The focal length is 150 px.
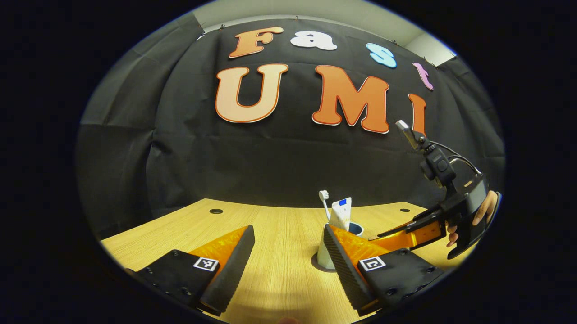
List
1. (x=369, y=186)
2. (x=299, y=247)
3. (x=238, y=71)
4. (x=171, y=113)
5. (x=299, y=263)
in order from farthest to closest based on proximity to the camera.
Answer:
(x=369, y=186) → (x=238, y=71) → (x=171, y=113) → (x=299, y=247) → (x=299, y=263)

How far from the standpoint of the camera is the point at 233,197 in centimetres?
60.9

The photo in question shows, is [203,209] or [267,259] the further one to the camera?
[203,209]

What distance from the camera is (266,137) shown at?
1.774 ft

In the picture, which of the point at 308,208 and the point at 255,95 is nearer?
the point at 255,95

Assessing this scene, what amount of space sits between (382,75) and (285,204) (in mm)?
874

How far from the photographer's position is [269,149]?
0.555 m

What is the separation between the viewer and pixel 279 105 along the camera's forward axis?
0.507 meters

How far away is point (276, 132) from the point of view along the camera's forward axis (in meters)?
0.536

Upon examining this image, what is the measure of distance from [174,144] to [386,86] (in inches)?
39.71

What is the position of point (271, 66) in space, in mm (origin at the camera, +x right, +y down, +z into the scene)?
(-69, -472, 462)

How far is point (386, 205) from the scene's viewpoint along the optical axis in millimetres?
605

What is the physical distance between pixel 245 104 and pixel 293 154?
0.970ft

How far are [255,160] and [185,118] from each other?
1.259 ft

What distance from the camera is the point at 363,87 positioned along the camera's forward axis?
48.7 centimetres

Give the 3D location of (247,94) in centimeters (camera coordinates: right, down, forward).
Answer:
(-16.0, -32.3, 49.0)

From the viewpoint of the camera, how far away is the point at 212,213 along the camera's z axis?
1.583ft

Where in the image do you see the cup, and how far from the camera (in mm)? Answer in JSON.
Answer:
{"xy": [323, 254], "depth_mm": 243}
